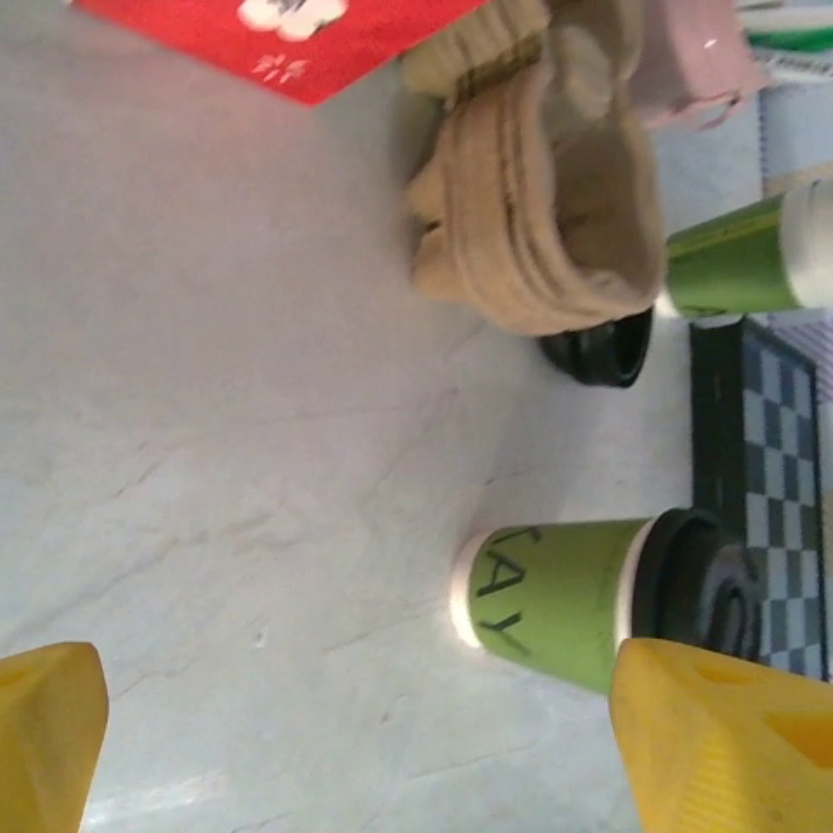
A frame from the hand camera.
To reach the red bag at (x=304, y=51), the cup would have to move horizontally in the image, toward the left.
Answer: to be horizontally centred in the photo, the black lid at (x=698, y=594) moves left.
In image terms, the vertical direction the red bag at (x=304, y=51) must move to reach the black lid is down.
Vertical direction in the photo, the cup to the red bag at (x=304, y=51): up.
